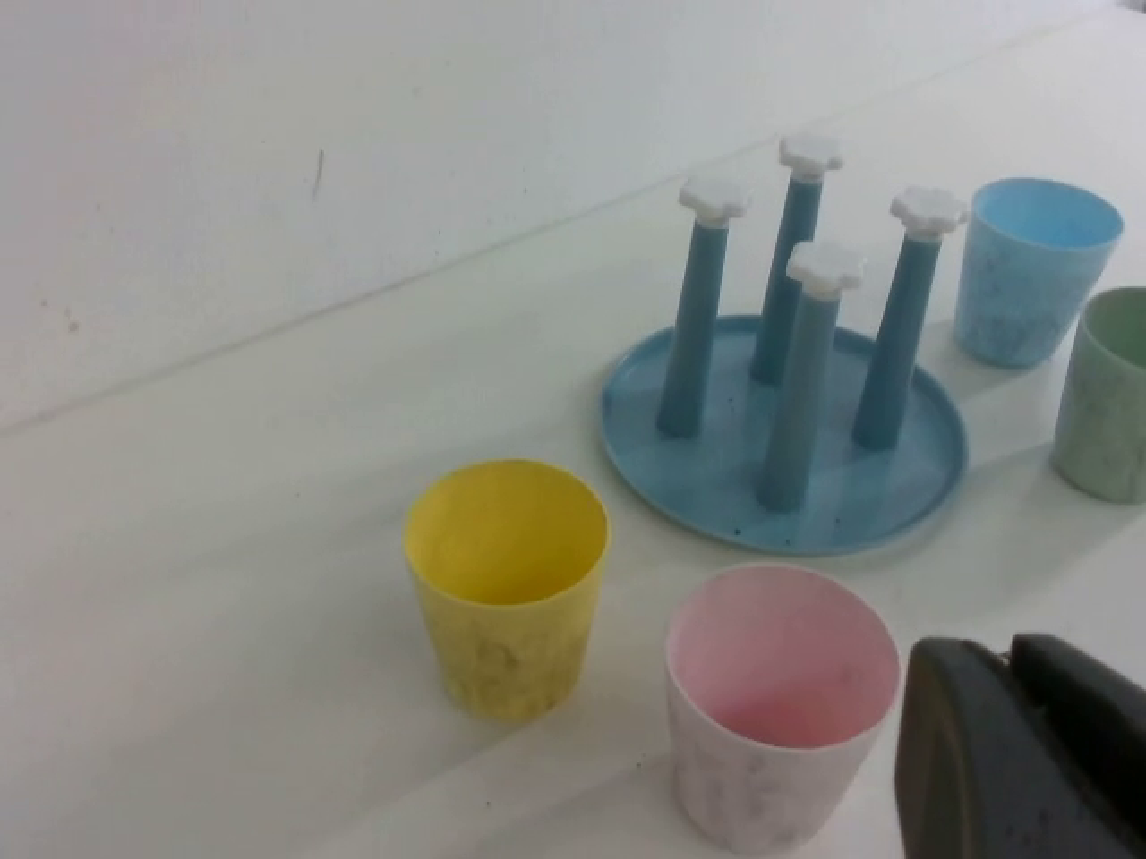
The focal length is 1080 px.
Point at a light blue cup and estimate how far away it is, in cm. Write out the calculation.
Location: (1041, 233)
Edge pixels: (1022, 368), (1053, 181)
Apparent span = √((1053 − 1022)² + (368 − 181)²) = 190 px
True span ≈ 10.6 cm
Depth = focal length × true span ÷ apparent span = 1080 × 10.6 ÷ 190 = 60.3 cm
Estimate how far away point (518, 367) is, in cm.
63.1
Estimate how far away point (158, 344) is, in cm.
60.0
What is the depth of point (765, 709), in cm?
42.3
